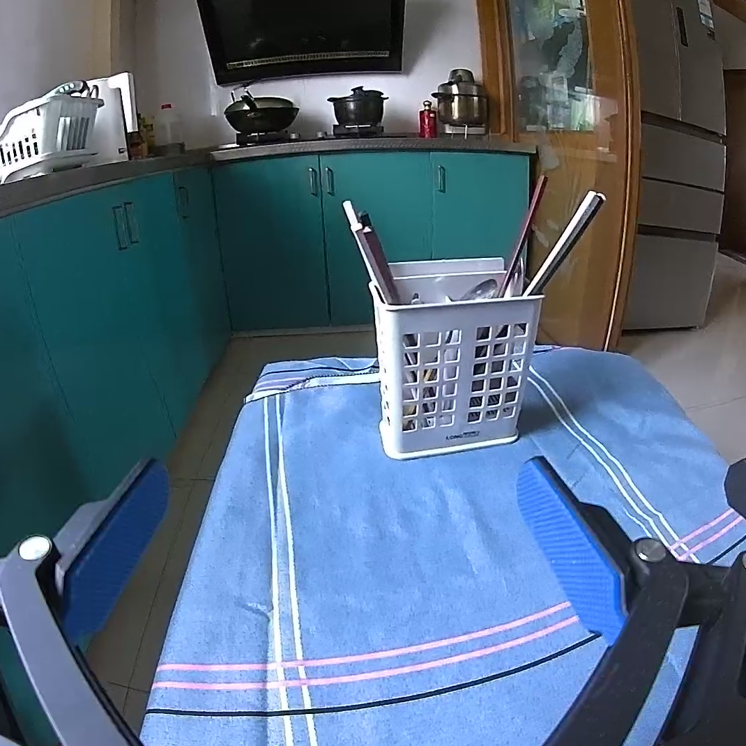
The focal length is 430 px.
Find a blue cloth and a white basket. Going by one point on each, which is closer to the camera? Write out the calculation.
Blue cloth: at (370, 591), depth ≈ 26.3 cm
White basket: at (455, 364), depth ≈ 35.2 cm
Depths: 26.3 < 35.2
Closer: blue cloth
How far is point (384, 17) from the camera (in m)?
1.496
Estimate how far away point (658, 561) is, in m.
0.058
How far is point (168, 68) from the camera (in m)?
1.697
